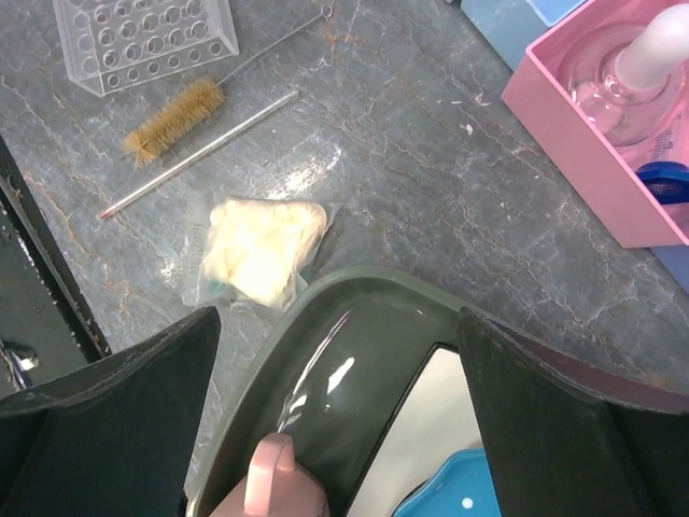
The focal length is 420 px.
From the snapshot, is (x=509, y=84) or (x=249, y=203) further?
(x=249, y=203)

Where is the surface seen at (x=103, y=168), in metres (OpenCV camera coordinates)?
(-0.209, -0.080, 0.366)

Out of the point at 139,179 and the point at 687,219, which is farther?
the point at 139,179

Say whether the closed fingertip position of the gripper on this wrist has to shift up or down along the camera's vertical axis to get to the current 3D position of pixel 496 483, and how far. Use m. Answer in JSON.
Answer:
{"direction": "down", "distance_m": 0.040}

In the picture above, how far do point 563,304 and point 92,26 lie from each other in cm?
43.1

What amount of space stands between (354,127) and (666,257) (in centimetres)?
24.5

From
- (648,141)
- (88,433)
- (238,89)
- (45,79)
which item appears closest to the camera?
(88,433)

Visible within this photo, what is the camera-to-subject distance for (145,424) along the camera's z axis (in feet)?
0.308

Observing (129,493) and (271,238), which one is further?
(271,238)

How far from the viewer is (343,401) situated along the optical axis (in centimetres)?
33.1

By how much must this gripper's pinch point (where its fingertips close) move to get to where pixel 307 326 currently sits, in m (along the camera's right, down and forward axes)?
(-0.024, 0.029, 0.162)

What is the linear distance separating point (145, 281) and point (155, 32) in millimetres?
202

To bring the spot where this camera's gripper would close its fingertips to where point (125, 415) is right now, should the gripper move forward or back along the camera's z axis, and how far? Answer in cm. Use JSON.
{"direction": "back", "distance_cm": 6.4}

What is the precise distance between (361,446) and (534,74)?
0.290 metres

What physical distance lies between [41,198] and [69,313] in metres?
0.107

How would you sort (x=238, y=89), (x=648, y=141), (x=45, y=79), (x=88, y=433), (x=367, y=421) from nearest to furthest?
1. (x=88, y=433)
2. (x=648, y=141)
3. (x=367, y=421)
4. (x=238, y=89)
5. (x=45, y=79)

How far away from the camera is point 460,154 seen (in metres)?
0.326

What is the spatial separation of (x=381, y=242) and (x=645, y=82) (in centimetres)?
19.2

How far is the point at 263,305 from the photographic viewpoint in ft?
1.131

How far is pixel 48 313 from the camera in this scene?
36.9 centimetres

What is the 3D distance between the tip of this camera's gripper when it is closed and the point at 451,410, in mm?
179

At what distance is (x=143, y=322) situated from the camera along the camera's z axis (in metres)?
0.358

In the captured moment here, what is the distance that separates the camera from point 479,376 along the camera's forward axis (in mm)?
126

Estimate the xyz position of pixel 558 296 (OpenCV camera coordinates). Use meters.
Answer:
(0.162, 0.028, 0.315)

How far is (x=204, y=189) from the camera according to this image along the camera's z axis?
354 mm

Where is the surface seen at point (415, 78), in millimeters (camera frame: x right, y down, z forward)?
(57, -144, 332)

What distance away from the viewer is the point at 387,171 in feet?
1.094
